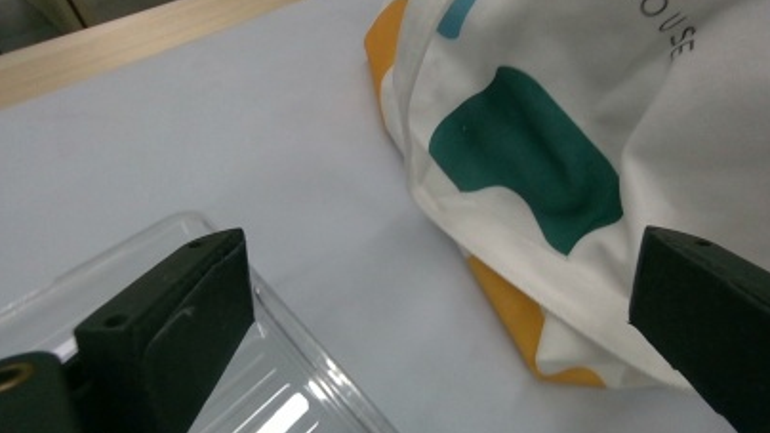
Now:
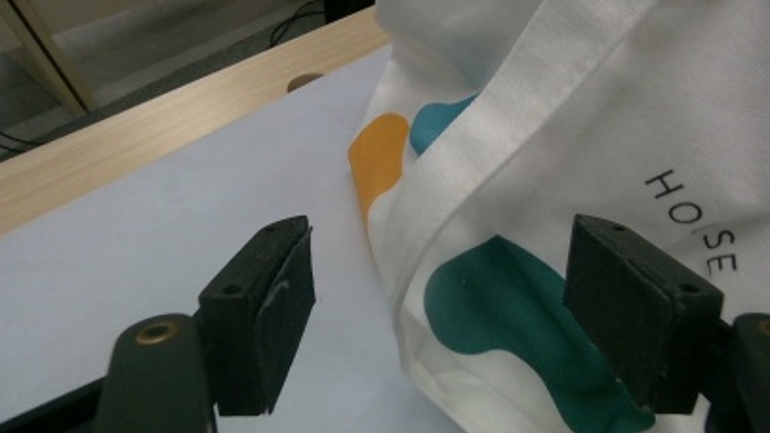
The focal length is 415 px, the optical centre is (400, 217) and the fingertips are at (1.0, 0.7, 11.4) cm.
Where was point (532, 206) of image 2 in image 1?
[528, 23]
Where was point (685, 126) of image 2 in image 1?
out of view
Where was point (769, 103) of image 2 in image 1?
out of view
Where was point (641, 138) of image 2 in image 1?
out of view
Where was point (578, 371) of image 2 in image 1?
[561, 189]
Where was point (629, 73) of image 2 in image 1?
out of view
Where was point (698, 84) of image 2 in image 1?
out of view
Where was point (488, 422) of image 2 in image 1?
[480, 235]
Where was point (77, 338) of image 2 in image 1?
[121, 170]
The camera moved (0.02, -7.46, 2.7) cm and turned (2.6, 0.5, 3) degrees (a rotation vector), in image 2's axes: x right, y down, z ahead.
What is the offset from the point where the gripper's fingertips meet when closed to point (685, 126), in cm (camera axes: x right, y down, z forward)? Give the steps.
Same point in image 1: out of view, so can't triangulate
Depth ≈ 13.6 cm
Right of the camera = (x - centre x) × depth / focal length = (685 - 400) × 13.6 / 415 = 9.3 cm
Down from the camera = (y - centre y) × depth / focal length = (126 - 217) × 13.6 / 415 = -3.0 cm
From the fingertips = (right, down, depth) - fingertips = (9.3, -3.0, 13.6) - (1.0, 0.7, 11.4) = (8.3, -3.7, 2.2) cm
If I closed now, would that point be between the fingertips? no
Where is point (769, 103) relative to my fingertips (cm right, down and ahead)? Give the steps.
Same point in image 1: out of view, so can't triangulate
Depth ≈ 12.5 cm
Right of the camera = (x - centre x) × depth / focal length = (769 - 400) × 12.5 / 415 = 11.1 cm
Down from the camera = (y - centre y) × depth / focal length = (103 - 217) × 12.5 / 415 = -3.4 cm
From the fingertips = (right, down, depth) - fingertips = (11.1, -3.4, 12.5) - (1.0, 0.7, 11.4) = (10.1, -4.1, 1.1) cm
If I closed now, would that point be between the fingertips? no
